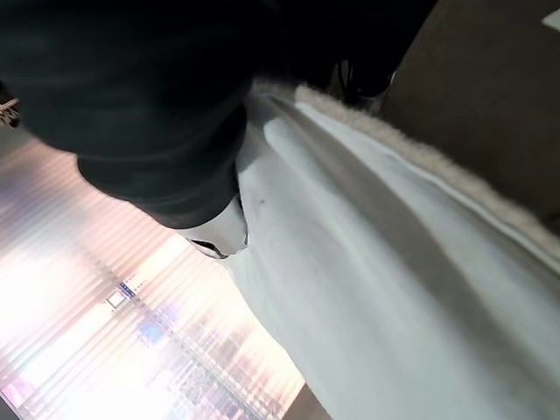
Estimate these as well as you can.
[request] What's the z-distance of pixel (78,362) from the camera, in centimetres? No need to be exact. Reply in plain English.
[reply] In this image, the depth of pixel (78,362) is roughly 114 cm.
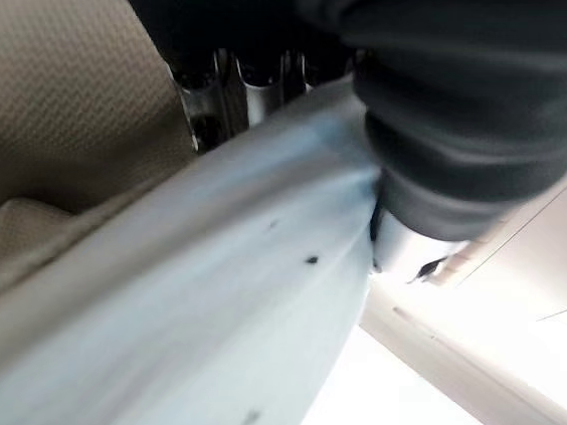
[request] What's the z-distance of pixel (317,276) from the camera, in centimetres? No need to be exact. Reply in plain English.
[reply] In this image, the depth of pixel (317,276) is roughly 11 cm.
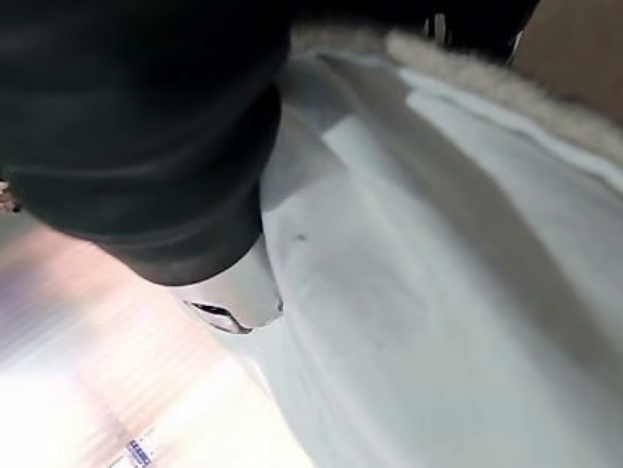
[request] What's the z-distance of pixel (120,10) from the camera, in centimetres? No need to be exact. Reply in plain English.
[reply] In this image, the depth of pixel (120,10) is roughly 11 cm.
